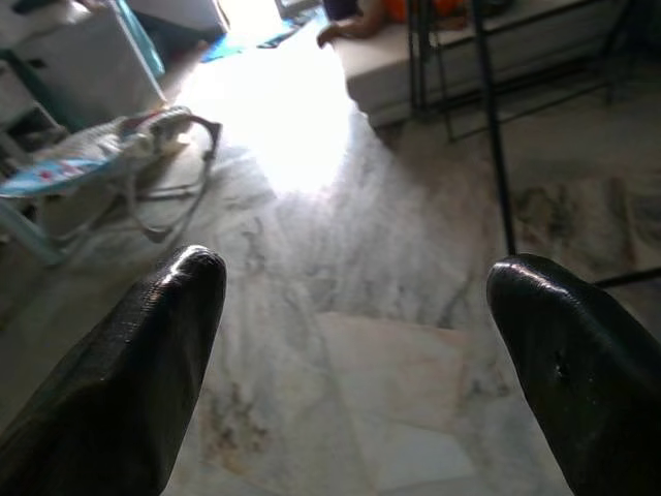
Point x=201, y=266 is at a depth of 0.088 m.
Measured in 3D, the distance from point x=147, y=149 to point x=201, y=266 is 1.321 m.
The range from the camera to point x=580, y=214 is 0.934 m.
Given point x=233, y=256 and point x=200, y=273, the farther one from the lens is point x=233, y=256.
